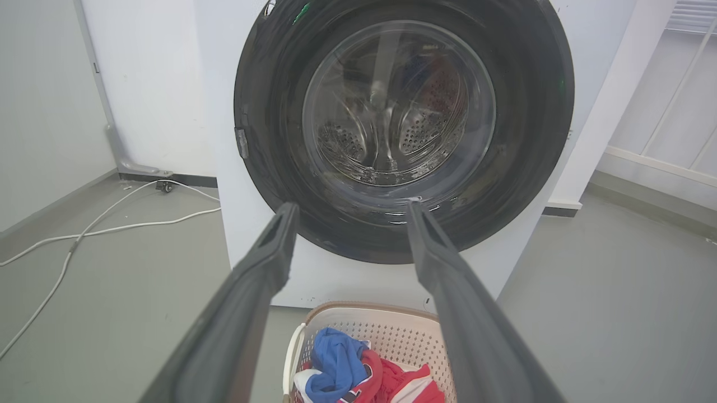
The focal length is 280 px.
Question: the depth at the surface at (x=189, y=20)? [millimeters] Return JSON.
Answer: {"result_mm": 858}

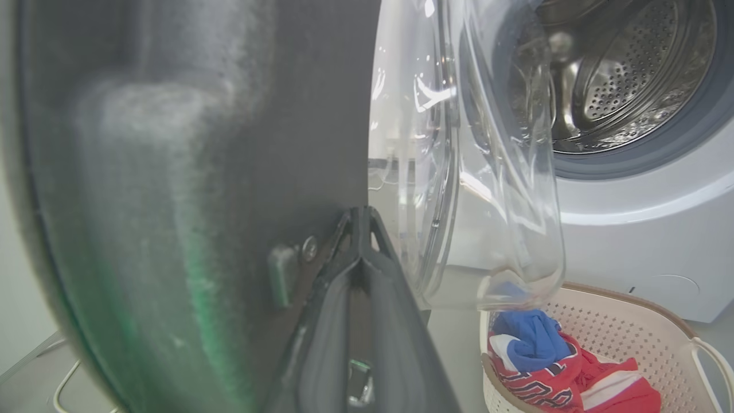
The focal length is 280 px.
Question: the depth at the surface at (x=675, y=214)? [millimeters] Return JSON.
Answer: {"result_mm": 426}

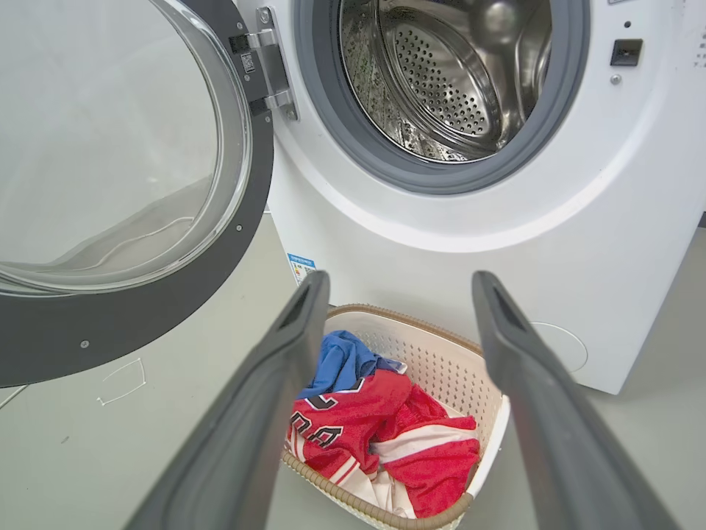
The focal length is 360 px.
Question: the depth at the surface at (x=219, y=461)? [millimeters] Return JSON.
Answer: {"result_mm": 64}

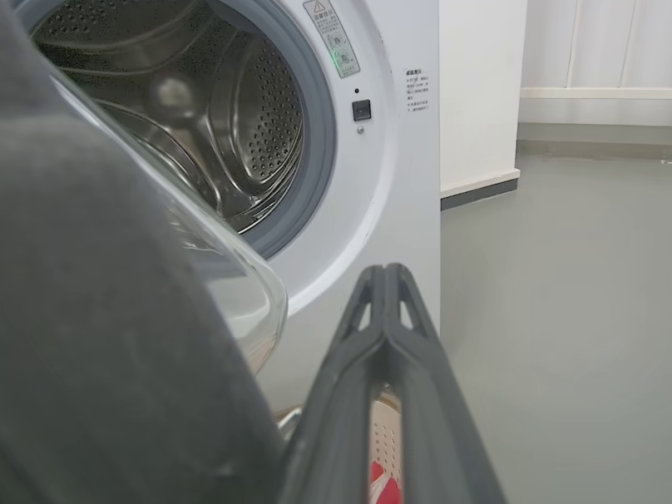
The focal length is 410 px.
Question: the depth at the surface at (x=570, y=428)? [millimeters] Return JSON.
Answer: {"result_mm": 596}

